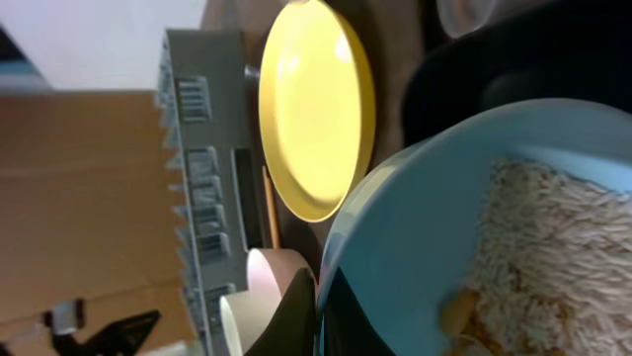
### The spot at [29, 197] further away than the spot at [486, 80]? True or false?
True.

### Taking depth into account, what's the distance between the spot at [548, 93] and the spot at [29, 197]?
42.8in.

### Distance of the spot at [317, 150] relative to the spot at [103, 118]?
34.5in.

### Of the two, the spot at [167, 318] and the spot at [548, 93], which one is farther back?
The spot at [167, 318].

